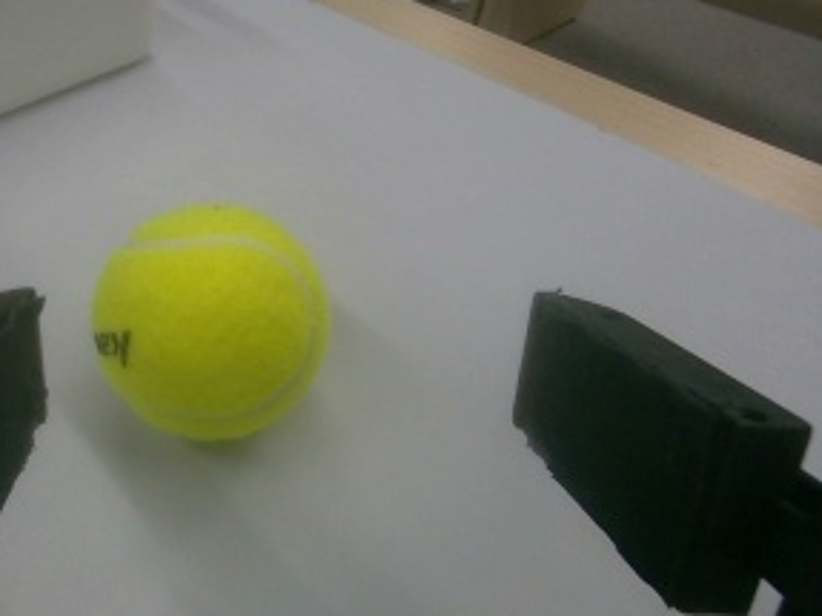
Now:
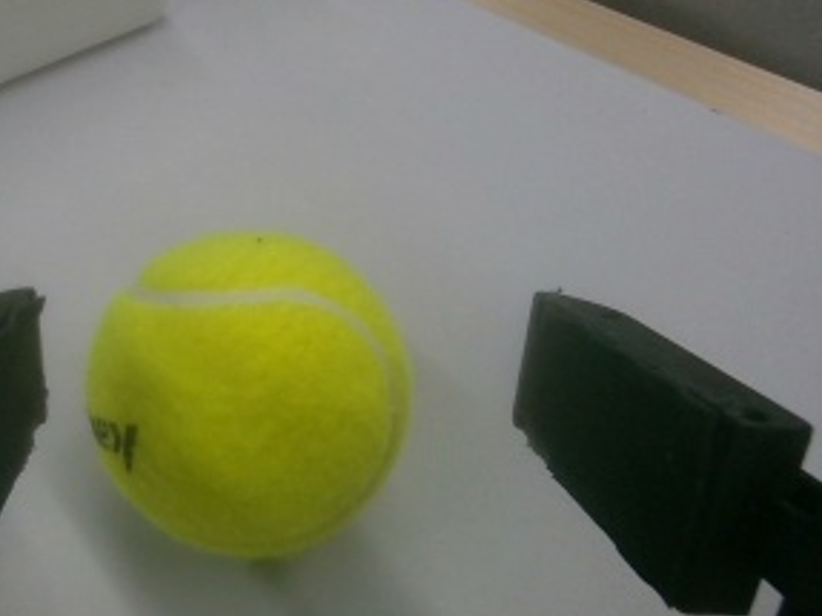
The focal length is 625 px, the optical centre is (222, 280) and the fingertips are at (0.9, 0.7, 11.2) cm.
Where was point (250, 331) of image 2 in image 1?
[208, 261]
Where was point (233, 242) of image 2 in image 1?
[198, 210]
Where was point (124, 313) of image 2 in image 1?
[120, 257]
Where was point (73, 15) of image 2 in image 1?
[72, 53]
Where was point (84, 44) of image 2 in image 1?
[81, 77]
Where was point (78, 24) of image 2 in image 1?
[76, 60]
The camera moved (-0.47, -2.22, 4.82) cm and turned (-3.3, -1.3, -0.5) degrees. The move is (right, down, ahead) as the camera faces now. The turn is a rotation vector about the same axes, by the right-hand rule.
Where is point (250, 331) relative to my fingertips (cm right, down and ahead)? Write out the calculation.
In image 1: (208, 261)
Lens distortion: small
Corrected for the turn = (208, 261) rotated by (3.3, 1.3, 0.5) degrees = (222, 225)
Disparity in y = 225 − 331 = -106 px
Pixels from centre = 225 − 280 = -55 px
Depth = (focal length × move down − pixels from centre × move ahead) ÷ disparity = (625 × (-2.22) − (-55) × 4.82) ÷ (-106) = (-1387.5 − (-265.1)) ÷ (-106) = -1122.4 ÷ (-106) = 10.6 cm
Right of the camera = (x − centre x) × depth ÷ focal length = (250 − 222) × 10.6 ÷ 625 = 0.5 cm
Down from the camera = (y − centre y) × depth ÷ focal length = (331 − 280) × 10.6 ÷ 625 = 0.9 cm
Offset = (right, down, depth) − fingertips = (0.5, 0.9, 10.6) − (0.9, 0.7, 11.2) = (-0.4, 0.2, -0.6) cm
Would closing now pinch that exact spot? yes
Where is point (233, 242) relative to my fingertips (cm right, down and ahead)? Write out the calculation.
In image 1: (198, 210)
Lens distortion: small
Corrected for the turn = (198, 210) rotated by (3.3, 1.3, 0.5) degrees = (213, 173)
Disparity in y = 173 − 242 = -69 px
Pixels from centre = 173 − 280 = -107 px
Depth = (focal length × move down − pixels from centre × move ahead) ÷ disparity = (625 × (-2.22) − (-107) × 4.82) ÷ (-69) = (-1387.5 − (-515.74)) ÷ (-69) = -871.76 ÷ (-69) = 12.6 cm
Right of the camera = (x − centre x) × depth ÷ focal length = (233 − 222) × 12.6 ÷ 625 = 0.2 cm
Down from the camera = (y − centre y) × depth ÷ focal length = (242 − 280) × 12.6 ÷ 625 = -0.8 cm
Offset = (right, down, depth) − fingertips = (0.2, -0.8, 12.6) − (0.9, 0.7, 11.2) = (-0.7, -1.5, 1.4) cm
Would closing now pinch that exact spot? no
